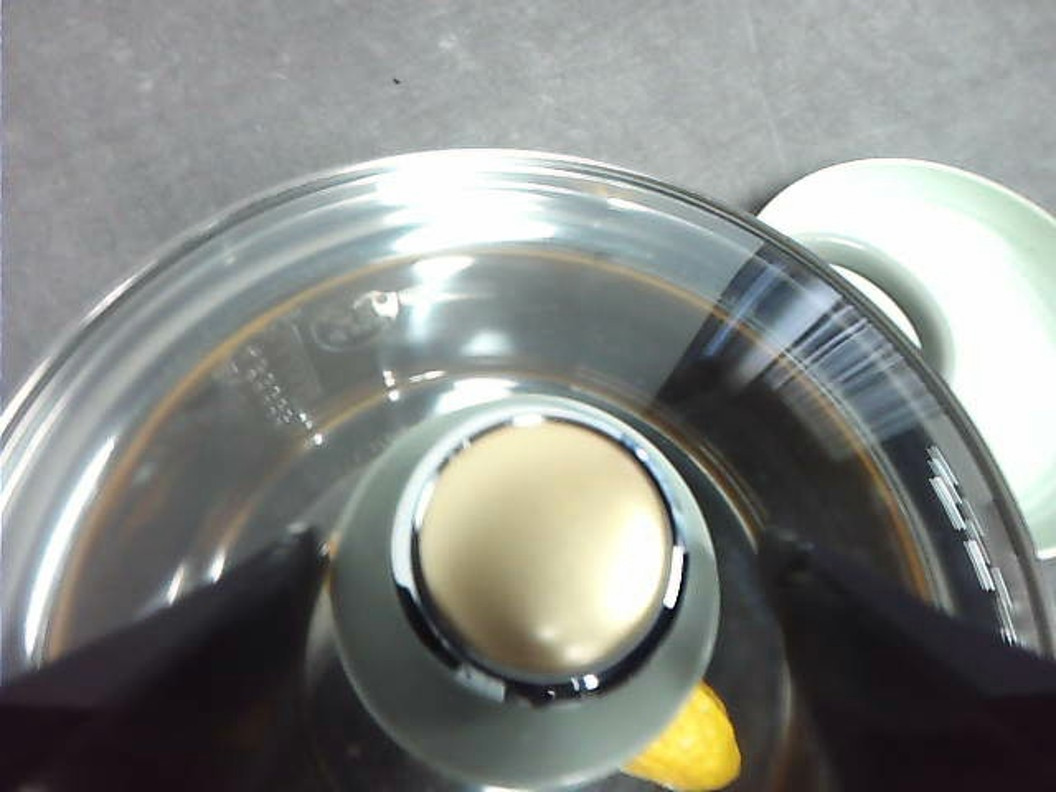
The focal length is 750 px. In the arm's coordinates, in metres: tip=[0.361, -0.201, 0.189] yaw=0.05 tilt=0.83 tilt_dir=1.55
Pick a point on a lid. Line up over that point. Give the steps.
Lid: at (350, 329)
Spot straight below the gripper: (539, 548)
Error right in the picture ~ -0.050 m
Error up in the picture ~ 0.080 m
Picture right, in the arm's axes = (cos(yaw), sin(yaw)) = (cos(0.05), sin(0.05)) = (0.999, 0.050)
Picture up, in the arm's axes = (-sin(yaw), cos(yaw)) = (-0.050, 0.999)
Move = error right * picture right + error up * picture up = -0.050 * (0.999, 0.050) + 0.080 * (-0.050, 0.999) = (-0.054, 0.077) m
Target = tip + move = (0.361, -0.201) + (-0.054, 0.077) = (0.307, -0.124) m
Length of the move = sqrt((-0.054)**2 + 0.077**2) = 0.094 m
Lined up already (within 0.02 m)? 0.094 >= 0.02, so no
